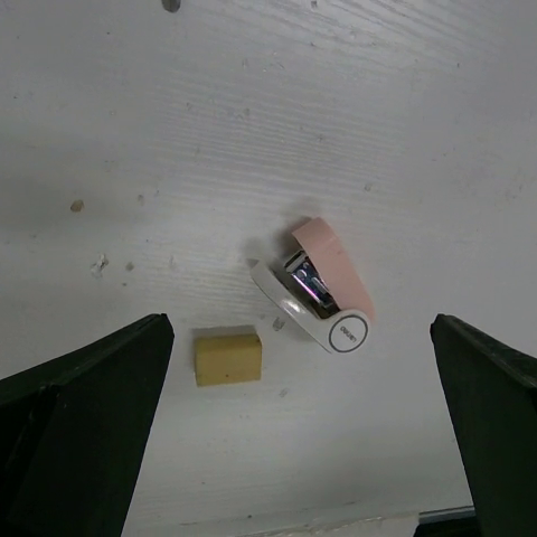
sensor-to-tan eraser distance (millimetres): 213
